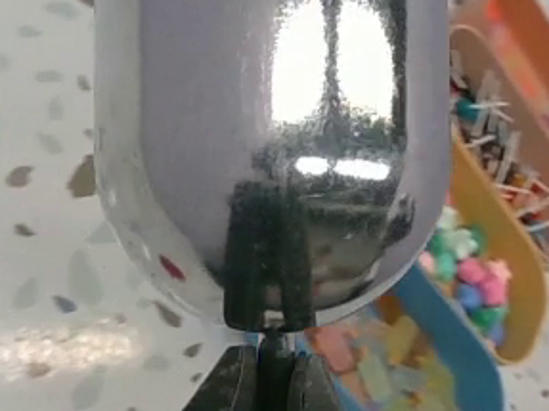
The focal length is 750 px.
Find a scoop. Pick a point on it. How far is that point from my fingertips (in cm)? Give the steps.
Where the fingertips would meet: pixel (275, 364), depth ≈ 14.8 cm
Scoop: pixel (272, 48), depth ≈ 10.0 cm
Ahead = object depth - fingertip depth = 10.0 - 14.8 = -4.8 cm
Right of the fingertips ≈ 0.2 cm
Down from the fingertips ≈ -5.0 cm
Total distance = √(ahead² + right² + down²) = √((-4.8)² + 0.2² + (-5.0)²) = 6.9 cm
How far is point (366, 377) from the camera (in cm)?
44.2
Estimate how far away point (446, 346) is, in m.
0.48
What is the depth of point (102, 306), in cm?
35.3
